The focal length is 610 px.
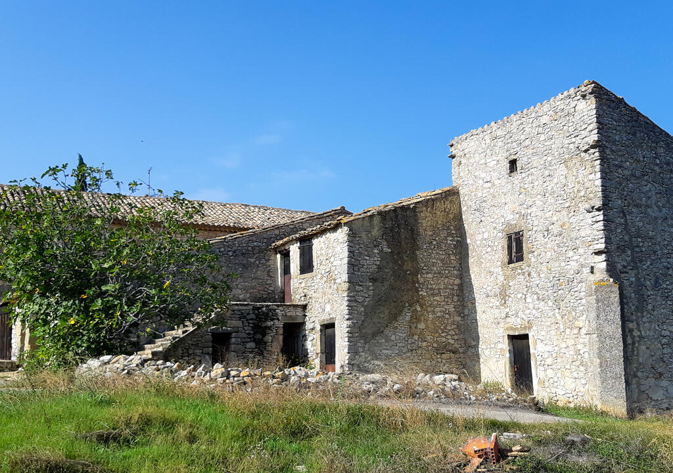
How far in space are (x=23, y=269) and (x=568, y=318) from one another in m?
12.4

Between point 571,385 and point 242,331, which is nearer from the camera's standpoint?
point 571,385

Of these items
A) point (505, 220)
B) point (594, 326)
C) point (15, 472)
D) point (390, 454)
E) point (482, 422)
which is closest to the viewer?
point (15, 472)

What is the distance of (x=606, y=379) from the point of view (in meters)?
12.9

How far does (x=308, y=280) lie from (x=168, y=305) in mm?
5161

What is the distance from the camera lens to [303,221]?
69.8 ft

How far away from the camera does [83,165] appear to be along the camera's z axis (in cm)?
1550

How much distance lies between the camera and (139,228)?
15.2 meters

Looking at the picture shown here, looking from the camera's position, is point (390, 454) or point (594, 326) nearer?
point (390, 454)

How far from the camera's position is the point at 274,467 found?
24.3 ft

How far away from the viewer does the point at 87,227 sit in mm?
14734

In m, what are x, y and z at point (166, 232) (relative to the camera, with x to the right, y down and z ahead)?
(-4.28, -0.11, 15.30)

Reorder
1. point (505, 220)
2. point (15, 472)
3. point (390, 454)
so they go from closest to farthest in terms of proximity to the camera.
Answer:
point (15, 472)
point (390, 454)
point (505, 220)

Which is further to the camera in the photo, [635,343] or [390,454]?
[635,343]

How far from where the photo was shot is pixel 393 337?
53.9 ft

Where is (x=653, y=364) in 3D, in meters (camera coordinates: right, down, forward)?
(7.18, 2.91, 13.75)

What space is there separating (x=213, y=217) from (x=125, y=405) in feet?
52.5

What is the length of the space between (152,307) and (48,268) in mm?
2470

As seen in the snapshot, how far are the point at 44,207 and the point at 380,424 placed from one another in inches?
391

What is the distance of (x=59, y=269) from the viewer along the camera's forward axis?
13633 mm

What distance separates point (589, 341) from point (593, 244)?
7.15 feet

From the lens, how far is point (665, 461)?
816 cm

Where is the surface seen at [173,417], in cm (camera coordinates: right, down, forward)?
(-227, 252, 845)
